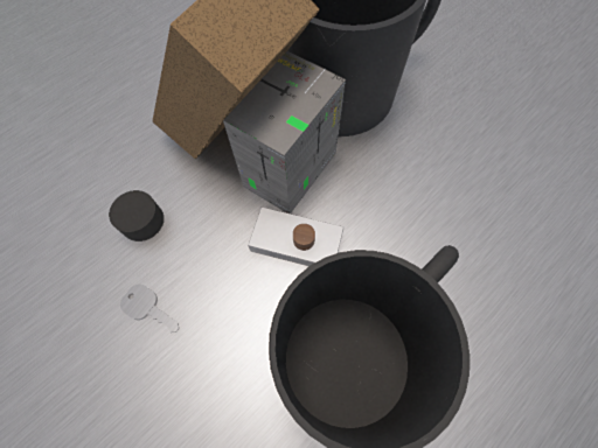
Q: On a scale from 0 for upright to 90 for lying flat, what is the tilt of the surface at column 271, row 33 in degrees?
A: 59 deg.
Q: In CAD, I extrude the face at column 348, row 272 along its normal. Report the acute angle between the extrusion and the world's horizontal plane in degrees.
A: 0 deg.
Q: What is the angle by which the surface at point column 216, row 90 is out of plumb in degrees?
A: 0 deg.
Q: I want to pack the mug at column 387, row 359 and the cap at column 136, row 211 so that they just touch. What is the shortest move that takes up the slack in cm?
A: 12.0 cm.
